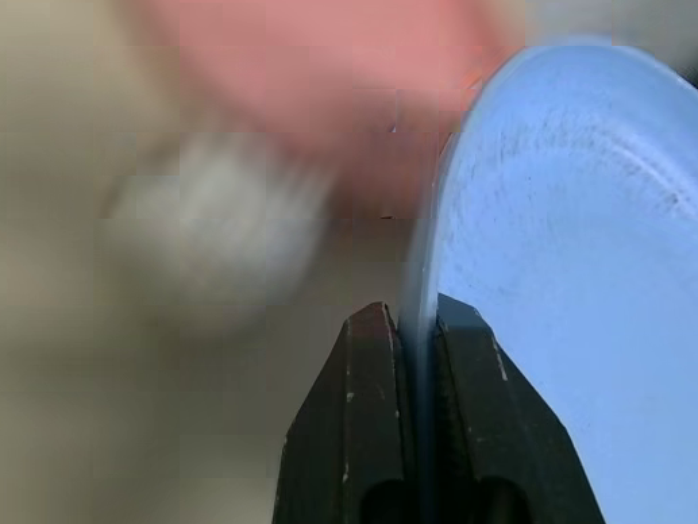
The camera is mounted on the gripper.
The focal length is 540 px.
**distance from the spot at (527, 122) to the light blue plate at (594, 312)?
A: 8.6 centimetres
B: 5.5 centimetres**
B

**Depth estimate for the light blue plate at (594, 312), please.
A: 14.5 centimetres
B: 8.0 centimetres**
A

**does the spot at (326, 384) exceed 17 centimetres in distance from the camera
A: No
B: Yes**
A

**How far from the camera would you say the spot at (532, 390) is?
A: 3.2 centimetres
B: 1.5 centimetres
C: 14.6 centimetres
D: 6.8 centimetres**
D

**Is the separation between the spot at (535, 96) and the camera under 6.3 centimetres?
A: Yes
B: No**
B

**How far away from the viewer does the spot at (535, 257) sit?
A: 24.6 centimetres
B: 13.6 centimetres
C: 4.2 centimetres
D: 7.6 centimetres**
B

